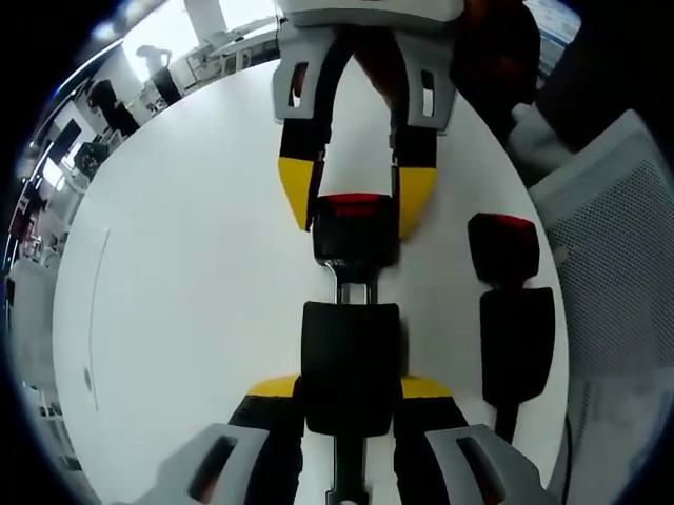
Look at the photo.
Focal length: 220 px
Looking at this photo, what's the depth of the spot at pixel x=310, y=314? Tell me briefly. 4.2 inches from the camera.
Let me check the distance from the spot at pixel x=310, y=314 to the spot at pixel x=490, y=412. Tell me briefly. It's about 5.6 inches.
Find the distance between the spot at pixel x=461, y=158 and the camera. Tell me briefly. It's roughly 6.8 inches from the lens.
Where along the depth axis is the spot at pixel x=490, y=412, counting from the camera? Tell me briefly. I'd estimate 4.2 inches.
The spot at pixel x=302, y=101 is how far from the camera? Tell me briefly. The camera is 3.6 inches from the spot at pixel x=302, y=101.
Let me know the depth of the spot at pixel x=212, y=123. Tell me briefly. That's 9.0 inches.
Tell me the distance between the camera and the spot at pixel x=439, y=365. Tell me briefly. The spot at pixel x=439, y=365 sits about 4.8 inches away.
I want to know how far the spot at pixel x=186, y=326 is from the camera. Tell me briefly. I'd estimate 5.5 inches.
